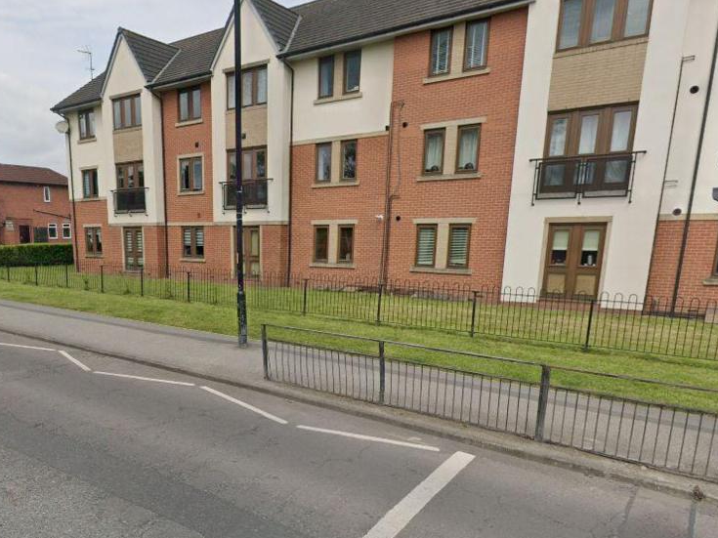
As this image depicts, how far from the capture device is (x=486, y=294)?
1473 cm

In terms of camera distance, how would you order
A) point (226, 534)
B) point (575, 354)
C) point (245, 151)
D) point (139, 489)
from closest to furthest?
point (226, 534) < point (139, 489) < point (575, 354) < point (245, 151)

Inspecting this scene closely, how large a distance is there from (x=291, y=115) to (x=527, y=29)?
9.32 m

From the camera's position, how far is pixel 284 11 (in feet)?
67.1

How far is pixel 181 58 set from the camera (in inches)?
907

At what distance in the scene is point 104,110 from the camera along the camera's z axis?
929 inches

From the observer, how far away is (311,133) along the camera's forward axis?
18.1 metres

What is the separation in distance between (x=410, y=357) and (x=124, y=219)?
20330 millimetres

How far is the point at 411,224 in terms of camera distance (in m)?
16.2

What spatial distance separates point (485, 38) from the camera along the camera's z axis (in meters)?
14.8

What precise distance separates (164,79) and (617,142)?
19.5 m

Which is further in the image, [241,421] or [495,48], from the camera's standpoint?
[495,48]

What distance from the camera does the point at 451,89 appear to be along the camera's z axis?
604 inches

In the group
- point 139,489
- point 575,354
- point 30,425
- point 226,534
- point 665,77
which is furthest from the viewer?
point 665,77

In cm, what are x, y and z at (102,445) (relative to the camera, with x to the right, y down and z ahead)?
(-299, 207, 510)

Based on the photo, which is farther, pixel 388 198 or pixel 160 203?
pixel 160 203

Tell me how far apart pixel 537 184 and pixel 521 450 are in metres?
10.7

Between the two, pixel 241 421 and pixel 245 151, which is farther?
pixel 245 151

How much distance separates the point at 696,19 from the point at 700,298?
7.48 meters

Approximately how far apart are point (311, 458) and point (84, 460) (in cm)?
243

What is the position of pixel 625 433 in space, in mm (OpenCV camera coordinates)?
(3379, 2085, 5484)

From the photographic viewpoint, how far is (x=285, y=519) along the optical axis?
374 cm

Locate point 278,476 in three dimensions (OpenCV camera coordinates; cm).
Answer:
(-82, 215, 447)
